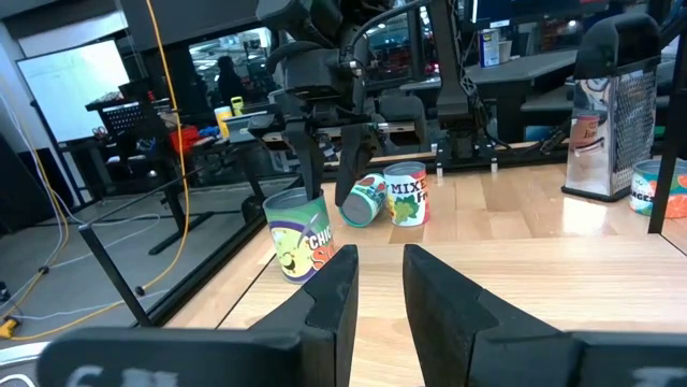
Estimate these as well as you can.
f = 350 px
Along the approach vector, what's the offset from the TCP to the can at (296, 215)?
8.2 in.

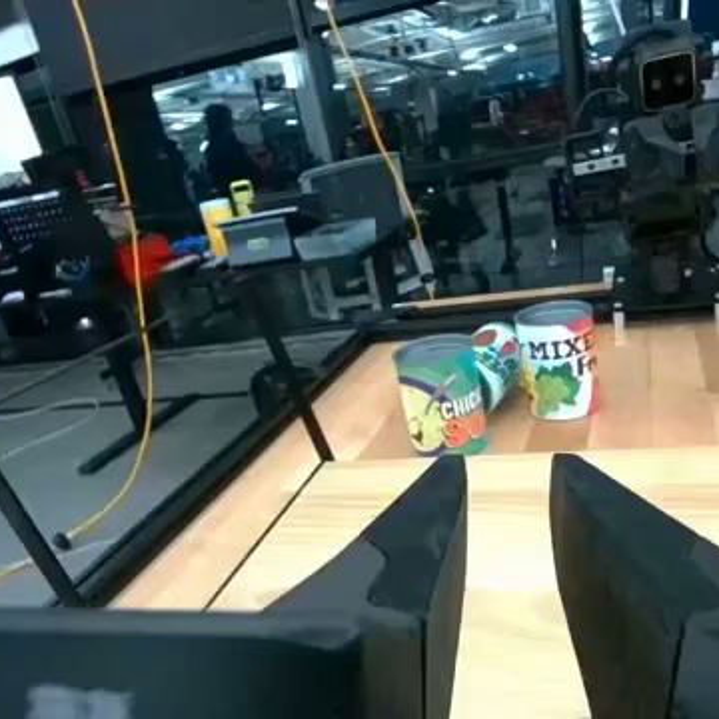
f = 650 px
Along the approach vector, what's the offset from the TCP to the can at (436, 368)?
14.3 in.

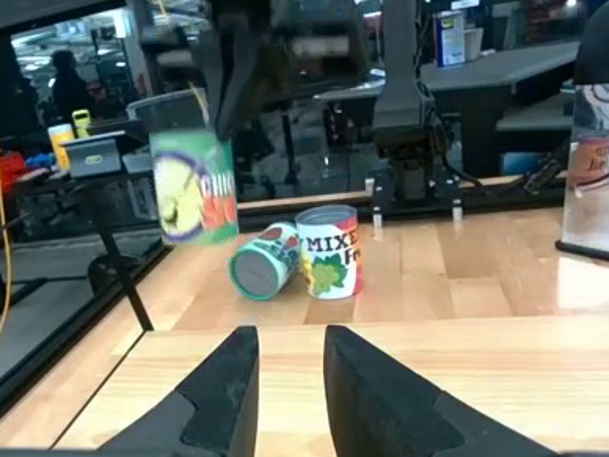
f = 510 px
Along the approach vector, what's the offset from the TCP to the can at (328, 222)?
15.8 in.

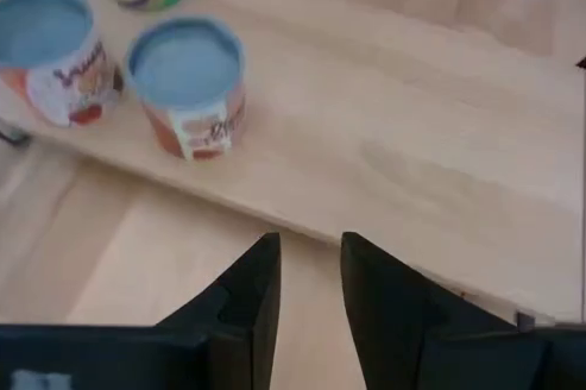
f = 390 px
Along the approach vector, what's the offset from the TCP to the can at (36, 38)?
5.1 in.

